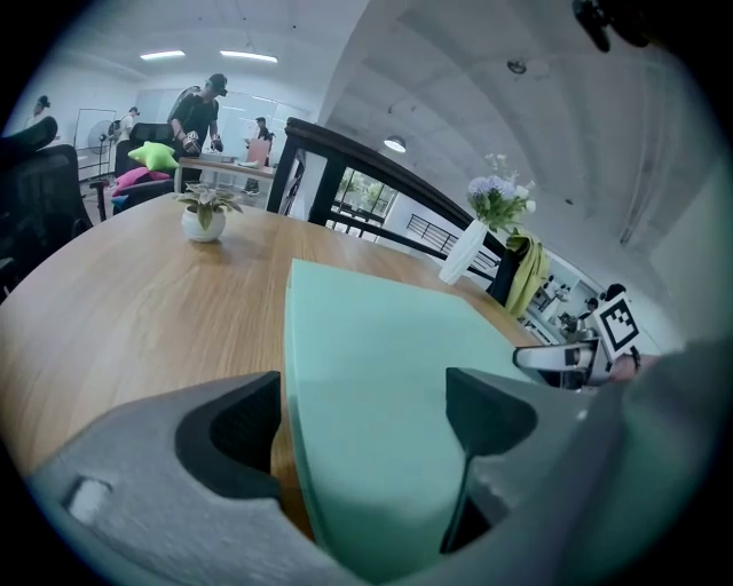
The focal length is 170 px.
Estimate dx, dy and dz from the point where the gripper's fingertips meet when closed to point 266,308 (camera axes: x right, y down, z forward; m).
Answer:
(-0.106, -0.033, 0.045)

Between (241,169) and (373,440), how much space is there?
5.788 ft

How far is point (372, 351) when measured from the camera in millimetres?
98

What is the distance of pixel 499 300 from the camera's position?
35.78 inches

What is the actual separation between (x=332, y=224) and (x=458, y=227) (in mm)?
582

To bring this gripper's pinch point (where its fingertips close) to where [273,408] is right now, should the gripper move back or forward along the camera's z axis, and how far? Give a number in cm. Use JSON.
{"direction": "back", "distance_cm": 5.0}

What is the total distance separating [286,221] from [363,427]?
0.439m

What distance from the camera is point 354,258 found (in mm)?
361

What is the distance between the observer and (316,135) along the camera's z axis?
378 millimetres

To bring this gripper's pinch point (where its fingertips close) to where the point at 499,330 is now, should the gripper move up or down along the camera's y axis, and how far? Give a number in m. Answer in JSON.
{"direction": "down", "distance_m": 0.058}

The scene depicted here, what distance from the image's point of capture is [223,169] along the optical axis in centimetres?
100.0

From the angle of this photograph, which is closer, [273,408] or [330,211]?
[273,408]

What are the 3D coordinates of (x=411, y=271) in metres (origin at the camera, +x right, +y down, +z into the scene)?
(0.119, -0.042, 0.446)

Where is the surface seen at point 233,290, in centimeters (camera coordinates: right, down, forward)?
(-13.8, 0.2, 15.2)

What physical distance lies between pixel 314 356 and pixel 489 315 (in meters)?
0.531

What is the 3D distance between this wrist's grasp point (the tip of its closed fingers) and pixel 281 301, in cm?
12.2

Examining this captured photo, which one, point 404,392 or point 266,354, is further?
point 266,354

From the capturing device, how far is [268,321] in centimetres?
14.4

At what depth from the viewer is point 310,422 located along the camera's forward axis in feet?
0.190

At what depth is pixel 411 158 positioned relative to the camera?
5040mm

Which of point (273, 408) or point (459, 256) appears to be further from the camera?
point (459, 256)

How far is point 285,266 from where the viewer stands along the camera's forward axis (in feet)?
0.752

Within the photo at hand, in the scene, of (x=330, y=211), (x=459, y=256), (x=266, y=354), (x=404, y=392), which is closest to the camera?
(x=404, y=392)

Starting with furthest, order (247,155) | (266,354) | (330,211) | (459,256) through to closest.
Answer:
(247,155) > (330,211) > (459,256) > (266,354)

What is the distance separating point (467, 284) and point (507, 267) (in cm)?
47.7

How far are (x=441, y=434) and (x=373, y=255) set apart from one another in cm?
39.0

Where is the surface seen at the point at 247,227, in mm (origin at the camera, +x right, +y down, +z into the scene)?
(-223, -114, 278)
